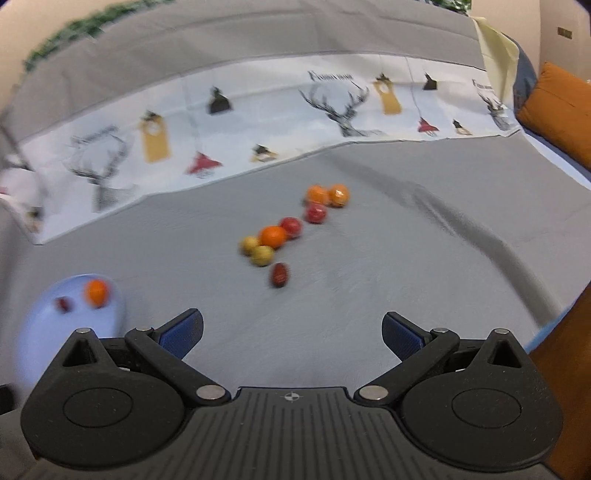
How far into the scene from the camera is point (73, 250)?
1.326ft

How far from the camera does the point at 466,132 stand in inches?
26.05

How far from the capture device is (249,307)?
0.301 m

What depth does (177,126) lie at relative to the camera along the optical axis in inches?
21.69

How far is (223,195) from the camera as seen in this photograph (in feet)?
1.578

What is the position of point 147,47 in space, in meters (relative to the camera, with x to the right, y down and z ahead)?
(-0.338, -0.467, 0.449)

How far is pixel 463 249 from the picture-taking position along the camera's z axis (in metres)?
0.333

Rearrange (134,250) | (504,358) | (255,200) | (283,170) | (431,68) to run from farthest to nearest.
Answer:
1. (431,68)
2. (283,170)
3. (255,200)
4. (134,250)
5. (504,358)

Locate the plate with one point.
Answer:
(41,325)

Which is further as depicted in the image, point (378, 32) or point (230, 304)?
point (378, 32)

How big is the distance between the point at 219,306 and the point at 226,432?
272 mm

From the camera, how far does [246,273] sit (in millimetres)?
342

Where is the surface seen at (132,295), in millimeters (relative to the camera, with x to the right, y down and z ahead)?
(-216, 63, 324)

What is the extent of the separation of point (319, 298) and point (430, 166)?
15.48 inches

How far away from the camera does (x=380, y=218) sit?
15.62 inches

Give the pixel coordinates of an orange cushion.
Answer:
(558, 111)

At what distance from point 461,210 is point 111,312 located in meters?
0.523

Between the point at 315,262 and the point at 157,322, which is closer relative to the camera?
the point at 157,322

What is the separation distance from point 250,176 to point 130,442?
52.1 cm
